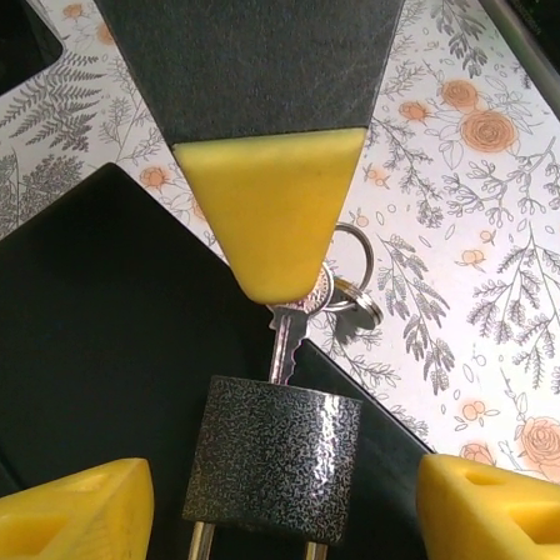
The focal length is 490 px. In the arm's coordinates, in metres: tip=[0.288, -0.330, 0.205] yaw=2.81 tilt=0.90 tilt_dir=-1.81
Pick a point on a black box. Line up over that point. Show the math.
Black box: at (61, 338)
Where the gripper would land: (287, 479)
Error right in the image ≈ -0.058 m
Error up in the image ≈ 0.036 m
Image right, in the arm's axes = (cos(yaw), sin(yaw)) = (cos(2.81), sin(2.81)) = (-0.946, 0.326)
Image up, in the arm's axes = (-sin(yaw), cos(yaw)) = (-0.326, -0.946)
Move = error right · image right + error up · image up = -0.058 · (-0.946, 0.326) + 0.036 · (-0.326, -0.946) = (0.043, -0.053) m
Goal = tip + move = (0.288, -0.330) + (0.043, -0.053) = (0.331, -0.383) m
Distance to move = √(0.043² + (-0.053)²) = 0.068 m
Lined up before moving (within 0.02 m)? 0.068 ≥ 0.02, so no
